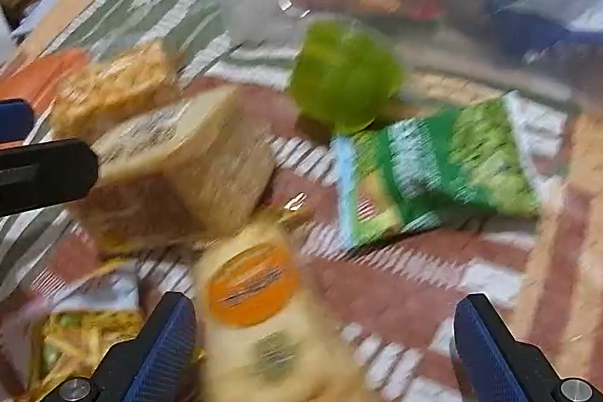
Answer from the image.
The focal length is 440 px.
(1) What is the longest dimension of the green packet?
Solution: 73 millimeters.
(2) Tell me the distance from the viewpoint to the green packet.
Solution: 152 millimeters.
